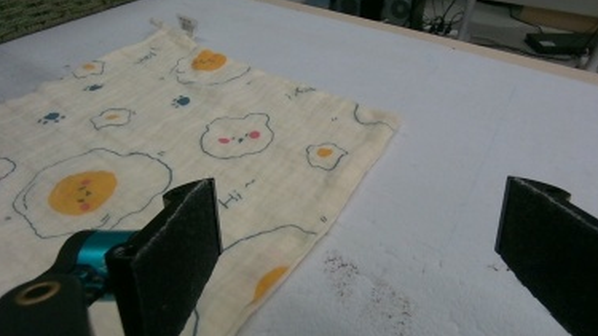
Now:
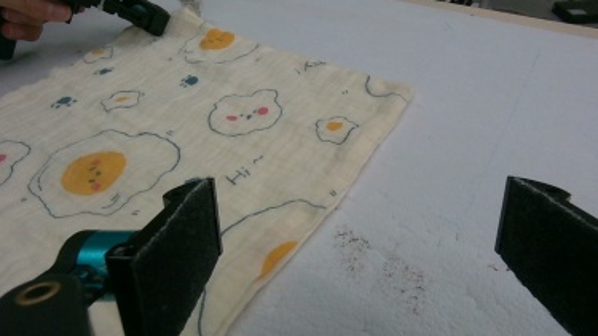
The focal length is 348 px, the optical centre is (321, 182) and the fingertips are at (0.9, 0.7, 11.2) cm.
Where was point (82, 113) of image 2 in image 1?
[70, 130]
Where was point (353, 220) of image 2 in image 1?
[342, 246]
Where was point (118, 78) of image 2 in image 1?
[109, 96]
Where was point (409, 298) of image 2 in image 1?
[396, 323]
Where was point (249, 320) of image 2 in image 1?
out of view
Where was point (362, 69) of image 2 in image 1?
[351, 97]
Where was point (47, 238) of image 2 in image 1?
[33, 259]
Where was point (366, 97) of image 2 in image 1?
[354, 125]
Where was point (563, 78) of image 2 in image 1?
[537, 113]
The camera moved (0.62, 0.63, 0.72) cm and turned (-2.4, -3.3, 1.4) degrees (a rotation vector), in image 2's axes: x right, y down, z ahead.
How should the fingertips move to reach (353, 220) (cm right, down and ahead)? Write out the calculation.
Same point in image 1: (342, 246)
Lens distortion: small
Without the rotation = (342, 246) rotated by (2.4, 3.3, -1.4) degrees = (363, 231)
Disparity in y = 231 - 220 = 11 px
Pixels from centre = 231 - 182 = 49 px
Depth = (focal length · move down - pixels from centre · move ahead) / disparity = (348 · 0.63 - 49 · 0.72) / 11 = (219.24 - 35.28) / 11 = 183.96 / 11 = 16.7 cm
Right of the camera = (x - centre x) · depth / focal length = (353 - 321) · 16.7 / 348 = 1.5 cm
Down from the camera = (y - centre y) · depth / focal length = (220 - 182) · 16.7 / 348 = 1.8 cm
From the fingertips = (right, down, depth) - fingertips = (1.5, 1.8, 16.7) - (0.9, 0.7, 11.2) = (0.6, 1.1, 5.5) cm
Would closing now pinch that exact spot? no
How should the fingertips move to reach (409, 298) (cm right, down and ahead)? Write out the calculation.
Same point in image 1: (396, 323)
Lens distortion: small
Without the rotation = (396, 323) rotated by (2.4, 3.3, -1.4) degrees = (419, 306)
Disparity in x = 419 - 409 = 10 px
Pixels from centre = 419 - 321 = 98 px
Depth = (focal length · move right - pixels from centre · move ahead) / disparity = (348 · 0.62 - 98 · 0.72) / 10 = (215.76 - 70.56) / 10 = 145.2 / 10 = 14.5 cm
Right of the camera = (x - centre x) · depth / focal length = (409 - 321) · 14.5 / 348 = 3.7 cm
Down from the camera = (y - centre y) · depth / focal length = (298 - 182) · 14.5 / 348 = 4.8 cm
From the fingertips = (right, down, depth) - fingertips = (3.7, 4.8, 14.5) - (0.9, 0.7, 11.2) = (2.8, 4.1, 3.3) cm
Would closing now pinch that exact spot? no
